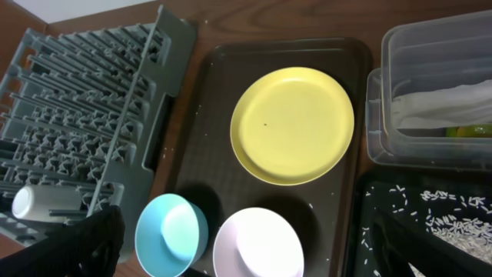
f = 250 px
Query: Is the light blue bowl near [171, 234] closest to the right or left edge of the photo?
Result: left
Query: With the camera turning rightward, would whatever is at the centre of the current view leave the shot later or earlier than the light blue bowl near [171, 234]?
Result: later
